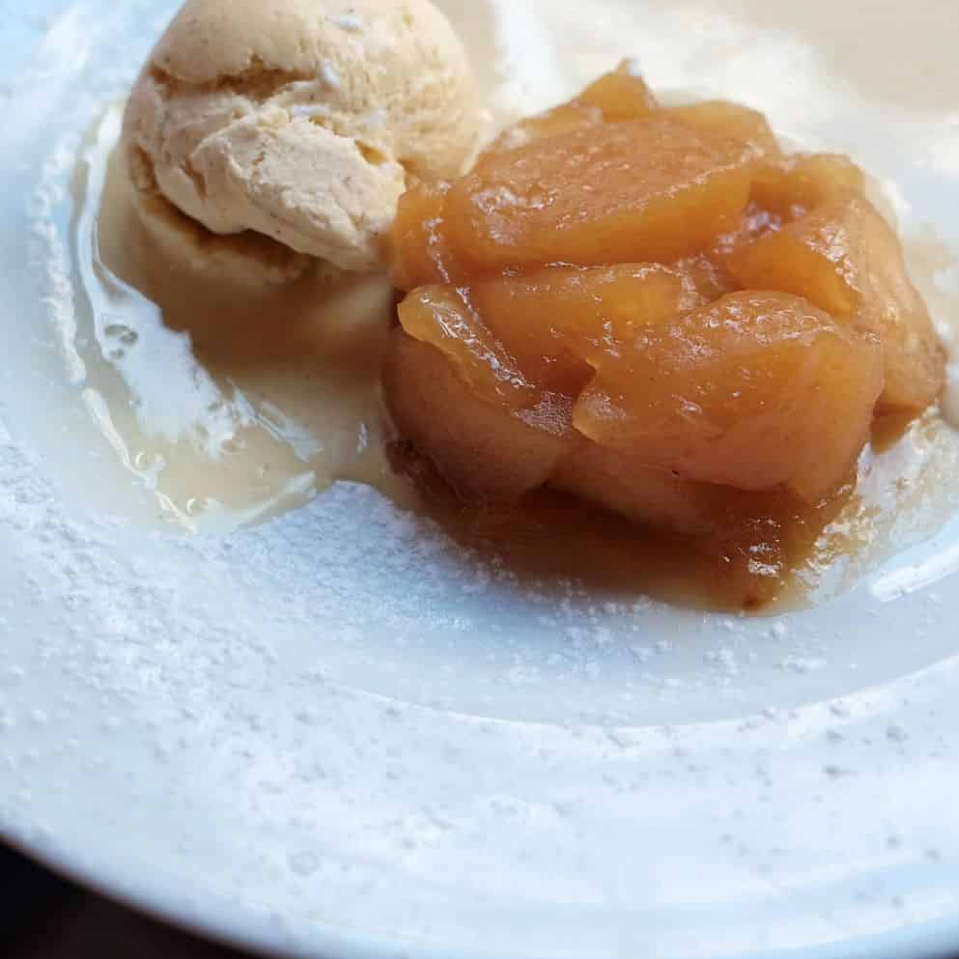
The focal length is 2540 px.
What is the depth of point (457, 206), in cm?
37.4
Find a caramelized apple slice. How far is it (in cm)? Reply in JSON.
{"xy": [742, 397], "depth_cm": 35.1}
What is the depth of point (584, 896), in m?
0.309
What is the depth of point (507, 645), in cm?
35.2
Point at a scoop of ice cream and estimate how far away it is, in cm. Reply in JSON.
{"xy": [301, 106], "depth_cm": 39.1}
